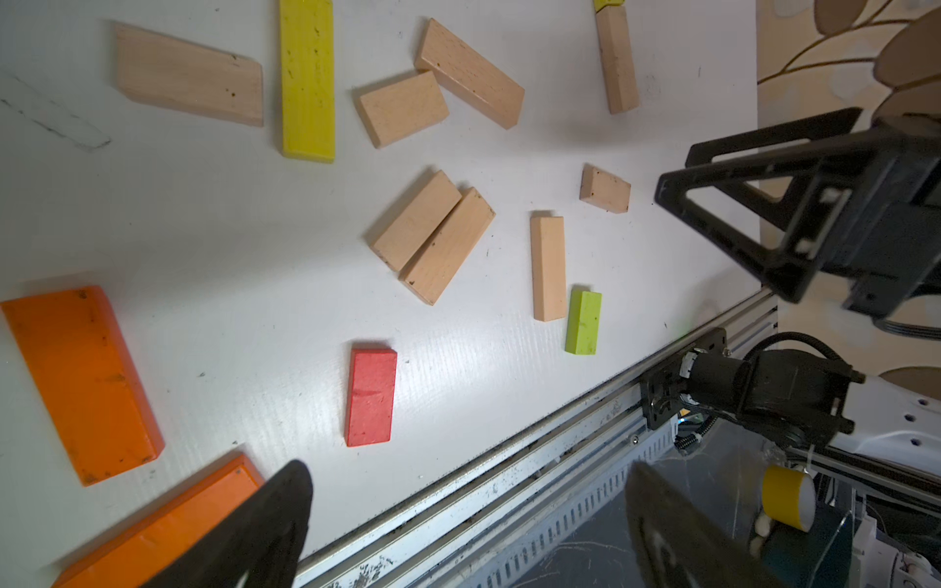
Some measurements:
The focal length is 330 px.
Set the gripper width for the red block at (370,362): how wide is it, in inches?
approximately 1 inch

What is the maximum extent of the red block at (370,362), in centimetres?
approximately 6 centimetres

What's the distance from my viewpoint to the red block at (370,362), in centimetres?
approximately 22 centimetres

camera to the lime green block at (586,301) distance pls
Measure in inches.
approximately 13 inches

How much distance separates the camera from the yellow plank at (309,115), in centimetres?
approximately 19 centimetres

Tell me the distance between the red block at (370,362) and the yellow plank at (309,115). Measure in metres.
approximately 0.15 metres

